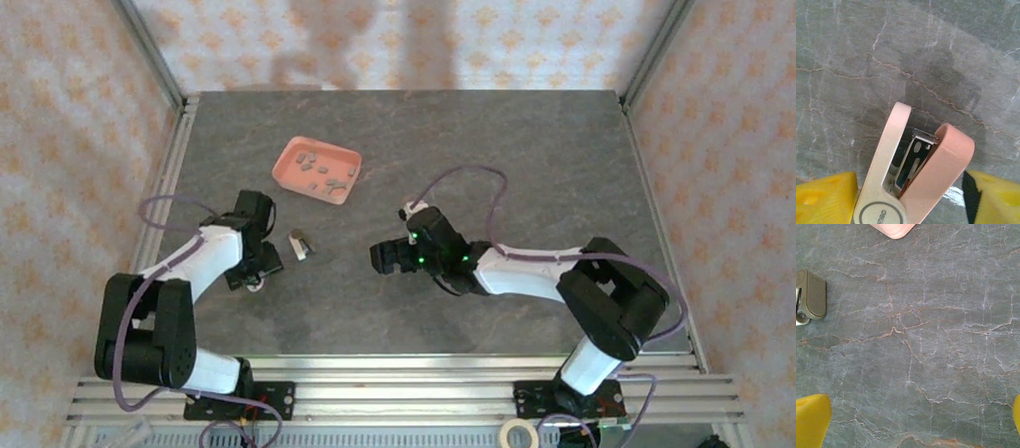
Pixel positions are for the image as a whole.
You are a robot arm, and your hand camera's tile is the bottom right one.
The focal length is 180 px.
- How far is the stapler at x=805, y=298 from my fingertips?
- The stapler at x=805, y=298 is 187 millimetres away.
